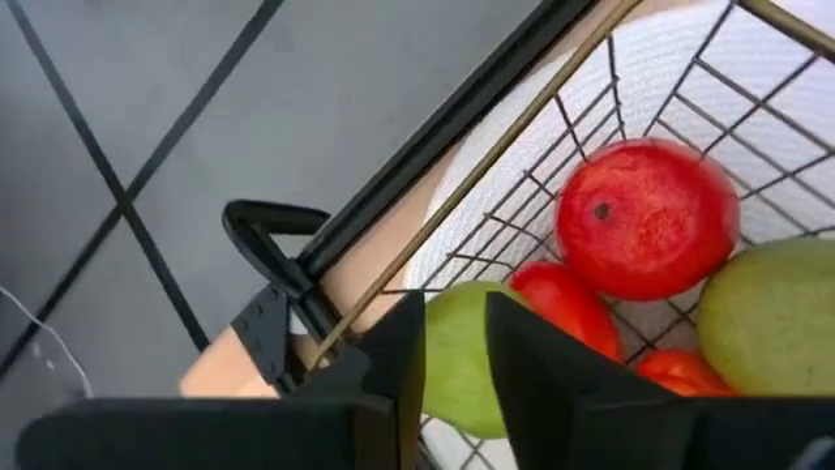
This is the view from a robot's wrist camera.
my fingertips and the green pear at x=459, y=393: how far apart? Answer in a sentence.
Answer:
The separation between the fingertips and the green pear at x=459, y=393 measures 75 millimetres.
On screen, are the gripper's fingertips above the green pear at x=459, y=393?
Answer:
Yes.
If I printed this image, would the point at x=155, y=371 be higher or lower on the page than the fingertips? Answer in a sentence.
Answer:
In the image, the point at x=155, y=371 appears lower than the fingertips.
